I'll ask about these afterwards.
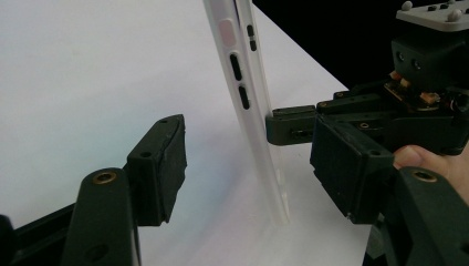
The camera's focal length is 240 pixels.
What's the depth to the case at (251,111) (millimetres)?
The scene depth at the case at (251,111) is 106 millimeters.

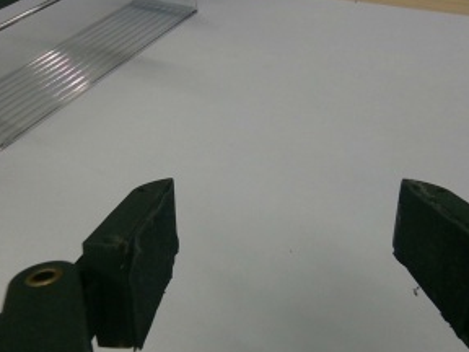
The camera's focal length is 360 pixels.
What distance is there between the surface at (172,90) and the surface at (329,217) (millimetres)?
The distance from the surface at (172,90) to the surface at (329,217) is 175 millimeters.

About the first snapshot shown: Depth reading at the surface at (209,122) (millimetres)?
Measured from the camera, the surface at (209,122) is 268 millimeters away.

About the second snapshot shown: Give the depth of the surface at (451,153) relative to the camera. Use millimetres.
Seen from the camera, the surface at (451,153) lies at a depth of 212 millimeters.

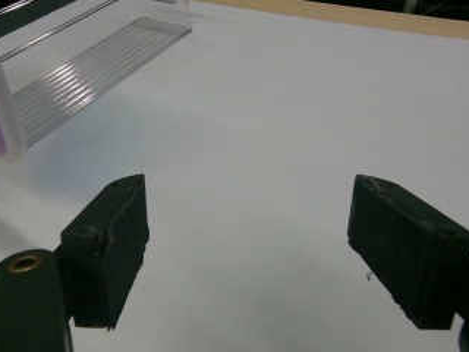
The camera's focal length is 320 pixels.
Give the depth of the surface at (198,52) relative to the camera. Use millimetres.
The surface at (198,52) has a depth from the camera of 352 millimeters.

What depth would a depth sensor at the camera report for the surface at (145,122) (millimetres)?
The image puts the surface at (145,122) at a depth of 278 millimeters.

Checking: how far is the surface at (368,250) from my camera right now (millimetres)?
The surface at (368,250) is at a depth of 92 millimeters.

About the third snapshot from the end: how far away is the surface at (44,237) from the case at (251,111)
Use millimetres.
The case at (251,111) and the surface at (44,237) sit about 83 millimeters from each other.

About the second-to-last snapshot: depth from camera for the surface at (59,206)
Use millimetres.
The estimated depth of the surface at (59,206) from the camera is 230 millimeters.

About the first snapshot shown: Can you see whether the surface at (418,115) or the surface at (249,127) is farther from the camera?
Of the surface at (418,115) and the surface at (249,127), the camera is farther from the surface at (418,115).

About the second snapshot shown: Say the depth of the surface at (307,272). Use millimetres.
The surface at (307,272) appears at a camera distance of 176 millimeters.

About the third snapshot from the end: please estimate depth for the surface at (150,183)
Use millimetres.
The distance from the camera to the surface at (150,183) is 79 millimeters.

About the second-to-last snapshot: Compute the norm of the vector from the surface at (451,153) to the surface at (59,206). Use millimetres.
The surface at (59,206) lies at a distance from the surface at (451,153) of about 249 millimeters.

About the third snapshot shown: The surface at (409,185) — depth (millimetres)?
From the lens, the surface at (409,185) is about 212 millimeters away.

